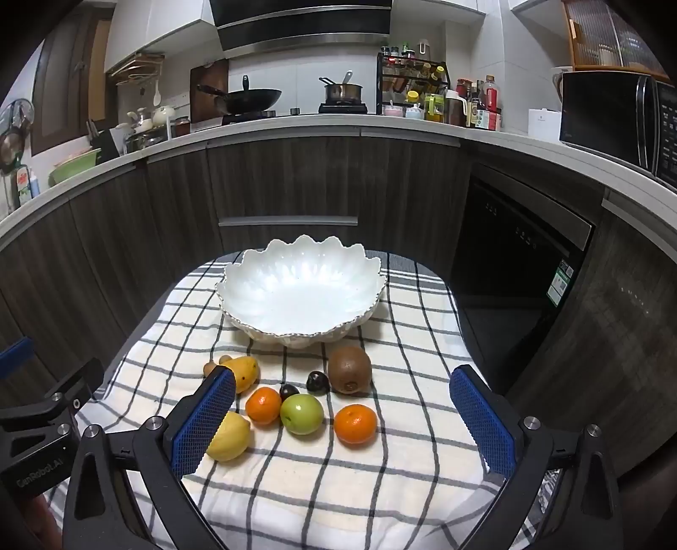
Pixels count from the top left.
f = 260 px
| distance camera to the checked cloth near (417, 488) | 211 millimetres |
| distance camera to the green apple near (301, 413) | 253 millimetres |
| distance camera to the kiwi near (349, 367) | 302 millimetres |
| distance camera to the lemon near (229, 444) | 214 millimetres |
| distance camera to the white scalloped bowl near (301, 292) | 485 millimetres |
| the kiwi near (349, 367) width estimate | 54 millimetres |
